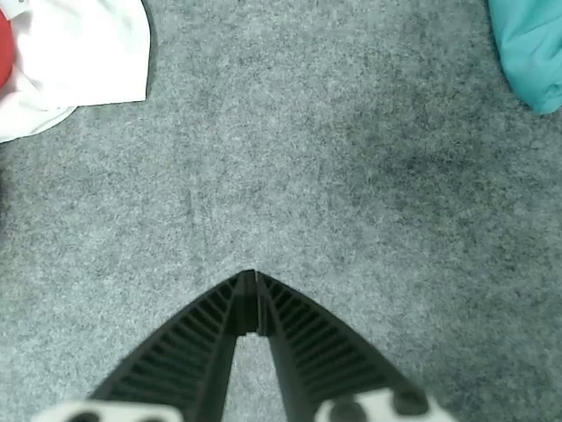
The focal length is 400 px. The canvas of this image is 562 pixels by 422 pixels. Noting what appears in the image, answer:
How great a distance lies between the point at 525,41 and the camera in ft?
0.674

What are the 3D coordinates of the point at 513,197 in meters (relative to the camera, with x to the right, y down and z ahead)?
(0.129, -0.008, 0.226)

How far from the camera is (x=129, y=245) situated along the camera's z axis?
0.255 meters

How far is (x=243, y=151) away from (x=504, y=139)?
0.488 ft

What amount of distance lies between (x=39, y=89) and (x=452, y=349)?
287 millimetres

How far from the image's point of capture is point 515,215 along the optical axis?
22.5 cm

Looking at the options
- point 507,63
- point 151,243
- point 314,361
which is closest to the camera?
point 314,361

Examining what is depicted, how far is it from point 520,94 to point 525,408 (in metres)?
0.172

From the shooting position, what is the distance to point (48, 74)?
24.5 cm

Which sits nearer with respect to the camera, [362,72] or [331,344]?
[331,344]

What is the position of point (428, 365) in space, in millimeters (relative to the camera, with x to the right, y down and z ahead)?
(83, 87, 229)

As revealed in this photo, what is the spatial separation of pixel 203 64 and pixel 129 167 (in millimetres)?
79

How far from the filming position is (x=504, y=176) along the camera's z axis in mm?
226

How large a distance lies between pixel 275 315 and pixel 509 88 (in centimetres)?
19.9

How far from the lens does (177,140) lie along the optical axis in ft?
0.823

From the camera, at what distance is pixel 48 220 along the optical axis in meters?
0.263

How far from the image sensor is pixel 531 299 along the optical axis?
22.3cm

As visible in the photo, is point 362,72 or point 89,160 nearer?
point 362,72

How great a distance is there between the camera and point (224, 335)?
0.339 feet

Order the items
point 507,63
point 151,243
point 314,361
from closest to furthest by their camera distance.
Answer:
1. point 314,361
2. point 507,63
3. point 151,243

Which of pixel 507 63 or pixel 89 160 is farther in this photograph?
pixel 89 160

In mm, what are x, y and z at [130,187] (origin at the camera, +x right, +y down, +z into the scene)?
(-95, -15, 255)
